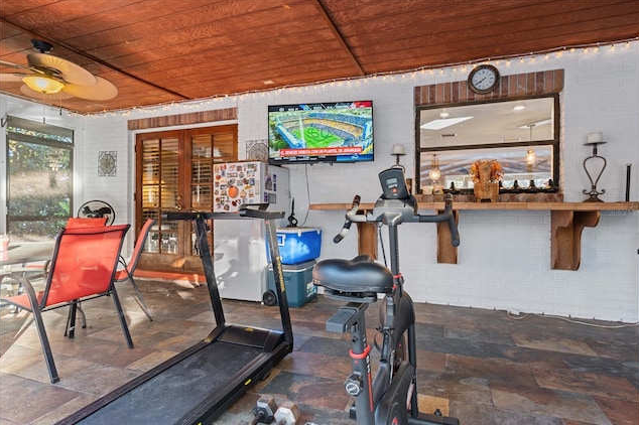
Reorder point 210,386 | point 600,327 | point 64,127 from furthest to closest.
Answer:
point 64,127 → point 600,327 → point 210,386

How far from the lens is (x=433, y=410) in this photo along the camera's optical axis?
192cm

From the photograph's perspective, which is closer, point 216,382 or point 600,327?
point 216,382

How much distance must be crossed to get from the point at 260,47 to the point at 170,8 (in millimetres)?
949

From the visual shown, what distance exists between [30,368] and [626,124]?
5.55 meters

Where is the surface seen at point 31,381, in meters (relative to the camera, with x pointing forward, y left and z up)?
(2.27, 1.89, -1.11)

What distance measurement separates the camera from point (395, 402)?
1.43m

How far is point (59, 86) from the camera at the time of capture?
3.28 m

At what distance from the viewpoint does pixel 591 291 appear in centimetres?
356

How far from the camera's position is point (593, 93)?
3.53 m

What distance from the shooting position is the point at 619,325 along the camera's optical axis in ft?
11.0

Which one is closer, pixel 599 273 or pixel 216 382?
pixel 216 382

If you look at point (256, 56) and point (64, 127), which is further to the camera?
point (64, 127)

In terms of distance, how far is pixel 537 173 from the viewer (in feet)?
12.3

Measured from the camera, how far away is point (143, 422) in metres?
1.70

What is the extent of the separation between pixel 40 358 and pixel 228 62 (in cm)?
330

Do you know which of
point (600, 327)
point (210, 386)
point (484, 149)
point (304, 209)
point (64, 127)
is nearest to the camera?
point (210, 386)

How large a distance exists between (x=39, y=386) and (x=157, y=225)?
11.9ft

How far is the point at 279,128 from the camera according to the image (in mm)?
4459

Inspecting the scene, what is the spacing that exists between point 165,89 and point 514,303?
518 cm

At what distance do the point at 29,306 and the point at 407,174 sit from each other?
371cm

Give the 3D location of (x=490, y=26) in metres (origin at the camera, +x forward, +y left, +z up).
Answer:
(3.16, -1.56, 1.70)

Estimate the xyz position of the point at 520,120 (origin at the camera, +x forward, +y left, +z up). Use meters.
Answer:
(3.88, -2.26, 1.04)
